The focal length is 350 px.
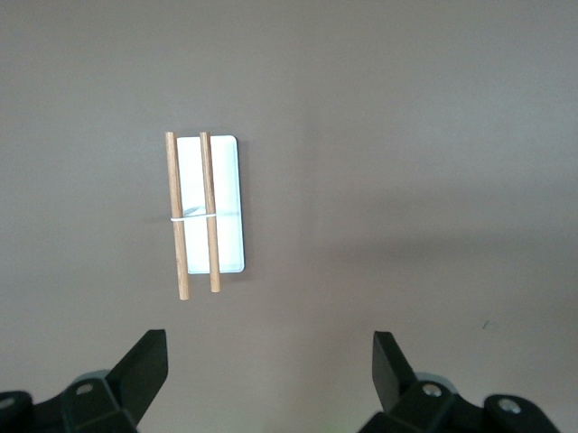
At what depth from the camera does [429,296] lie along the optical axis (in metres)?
0.644

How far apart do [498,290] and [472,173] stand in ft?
0.732

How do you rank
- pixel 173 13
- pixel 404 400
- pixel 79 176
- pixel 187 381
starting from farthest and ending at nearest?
pixel 187 381
pixel 79 176
pixel 173 13
pixel 404 400

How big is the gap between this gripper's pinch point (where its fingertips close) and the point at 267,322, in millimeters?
505

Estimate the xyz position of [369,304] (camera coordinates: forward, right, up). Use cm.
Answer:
(64.7, 14.4, -15.6)

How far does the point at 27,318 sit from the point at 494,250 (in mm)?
874

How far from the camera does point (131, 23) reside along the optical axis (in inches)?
22.63

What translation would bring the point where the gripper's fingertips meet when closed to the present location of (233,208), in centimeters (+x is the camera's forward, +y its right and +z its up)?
(44.7, -9.1, 8.2)

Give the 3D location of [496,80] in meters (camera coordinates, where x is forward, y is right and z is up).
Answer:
(0.588, 0.347, 0.237)

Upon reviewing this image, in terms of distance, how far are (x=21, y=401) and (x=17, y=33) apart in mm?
709

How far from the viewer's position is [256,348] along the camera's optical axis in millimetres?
660

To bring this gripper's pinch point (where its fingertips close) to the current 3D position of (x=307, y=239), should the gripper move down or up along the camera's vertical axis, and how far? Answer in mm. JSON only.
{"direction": "up", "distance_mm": 28}

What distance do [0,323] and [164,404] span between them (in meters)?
0.343

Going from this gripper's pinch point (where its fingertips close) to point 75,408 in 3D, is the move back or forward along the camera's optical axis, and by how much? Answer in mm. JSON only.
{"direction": "back", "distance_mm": 67}

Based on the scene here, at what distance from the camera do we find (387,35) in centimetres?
57.8

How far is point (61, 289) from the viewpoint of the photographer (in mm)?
643

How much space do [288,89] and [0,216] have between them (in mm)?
560

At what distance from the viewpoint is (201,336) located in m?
0.656

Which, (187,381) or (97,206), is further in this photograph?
(187,381)

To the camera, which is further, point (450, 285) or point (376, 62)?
point (450, 285)

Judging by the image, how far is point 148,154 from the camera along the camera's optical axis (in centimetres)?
60.7

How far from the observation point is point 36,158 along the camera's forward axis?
60.7cm

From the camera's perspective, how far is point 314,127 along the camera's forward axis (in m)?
0.600

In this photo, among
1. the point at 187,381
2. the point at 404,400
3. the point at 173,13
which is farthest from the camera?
the point at 187,381

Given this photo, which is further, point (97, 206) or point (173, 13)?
point (97, 206)

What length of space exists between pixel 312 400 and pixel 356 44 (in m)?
0.653

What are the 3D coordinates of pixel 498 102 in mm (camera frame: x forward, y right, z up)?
(593, 353, 202)
